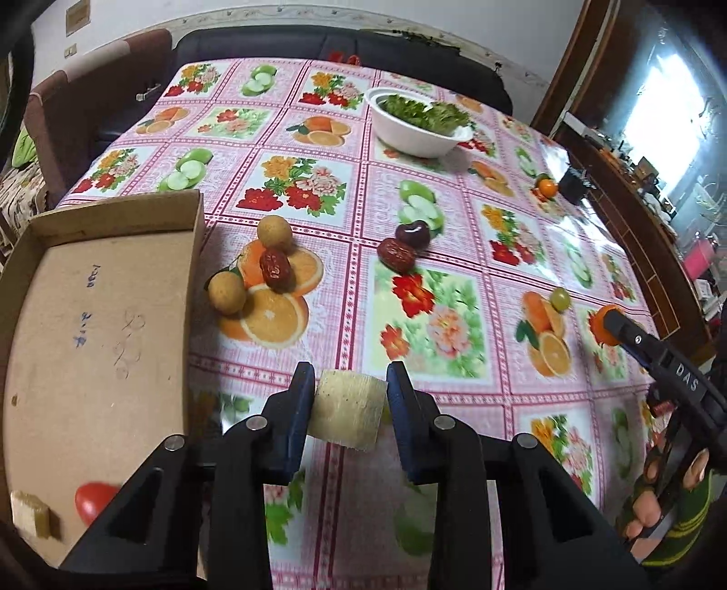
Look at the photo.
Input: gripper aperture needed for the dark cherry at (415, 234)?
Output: 1.1 inches
